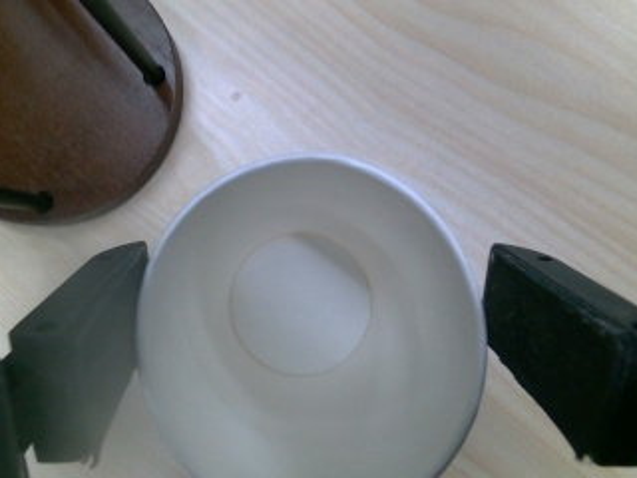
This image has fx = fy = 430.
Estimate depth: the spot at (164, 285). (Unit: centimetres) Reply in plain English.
The camera sees the spot at (164, 285) at a depth of 8.9 cm.

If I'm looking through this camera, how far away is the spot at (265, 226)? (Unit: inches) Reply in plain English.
The camera is separated from the spot at (265, 226) by 4.4 in.

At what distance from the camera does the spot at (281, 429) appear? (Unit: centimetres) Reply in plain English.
The spot at (281, 429) is at a depth of 10.0 cm.

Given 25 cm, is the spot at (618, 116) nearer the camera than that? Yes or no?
yes

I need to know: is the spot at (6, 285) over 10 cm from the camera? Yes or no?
yes

